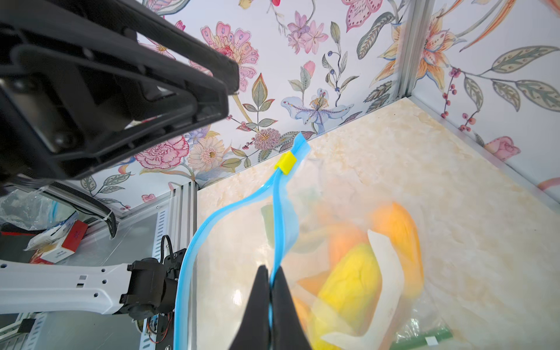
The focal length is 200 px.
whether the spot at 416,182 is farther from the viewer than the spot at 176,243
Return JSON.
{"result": false}
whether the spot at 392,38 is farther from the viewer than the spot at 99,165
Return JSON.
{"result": true}
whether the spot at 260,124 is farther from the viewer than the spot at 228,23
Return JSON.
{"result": true}
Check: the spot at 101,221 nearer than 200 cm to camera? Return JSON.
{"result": true}
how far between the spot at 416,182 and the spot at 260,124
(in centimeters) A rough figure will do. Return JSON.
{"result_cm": 42}
